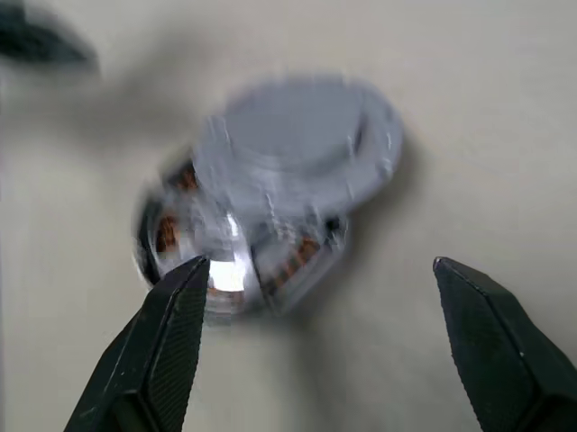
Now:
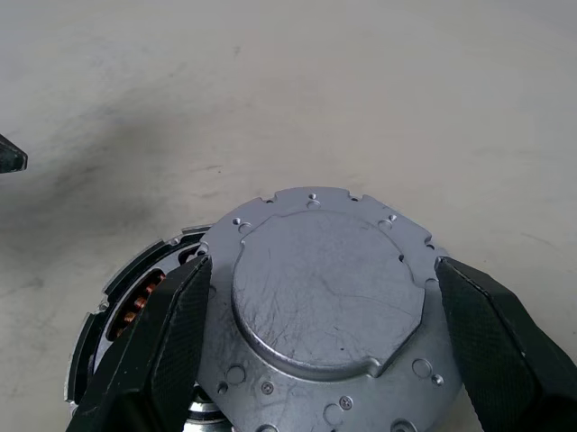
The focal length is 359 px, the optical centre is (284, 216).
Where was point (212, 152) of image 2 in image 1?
[256, 62]
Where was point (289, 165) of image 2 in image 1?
[321, 71]
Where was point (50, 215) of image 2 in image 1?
[129, 114]
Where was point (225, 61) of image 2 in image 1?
out of view
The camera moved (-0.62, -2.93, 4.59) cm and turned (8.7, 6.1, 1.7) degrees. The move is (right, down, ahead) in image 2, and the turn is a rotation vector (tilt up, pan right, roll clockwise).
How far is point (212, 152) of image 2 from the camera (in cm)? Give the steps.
Same point in image 1: (256, 62)
Lens distortion: small
With the camera's turn undone = (256, 62) rotated by (-8.7, -6.1, -1.7) degrees = (216, 123)
Parallax in y = 123 − 152 = -29 px
Pixels from centre = 123 − 216 = -93 px
Depth = (focal length × move down − pixels from centre × move ahead) ÷ parallax = (359 × (-2.93) − (-93) × 4.59) ÷ (-29) = (-1051.87 − (-426.87)) ÷ (-29) = -625 ÷ (-29) = 21.6 cm
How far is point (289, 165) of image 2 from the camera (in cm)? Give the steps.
Same point in image 1: (321, 71)
Lens distortion: small
With the camera's turn undone = (321, 71) rotated by (-8.7, -6.1, -1.7) degrees = (278, 131)
Parallax in y = 131 − 165 = -34 px
Pixels from centre = 131 − 216 = -85 px
Depth = (focal length × move down − pixels from centre × move ahead) ÷ parallax = (359 × (-2.93) − (-85) × 4.59) ÷ (-34) = (-1051.87 − (-390.15)) ÷ (-34) = -661.72 ÷ (-34) = 19.5 cm
